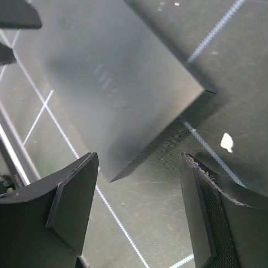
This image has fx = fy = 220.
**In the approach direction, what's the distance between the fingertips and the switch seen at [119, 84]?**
1.8 inches

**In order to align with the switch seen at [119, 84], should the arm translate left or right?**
left

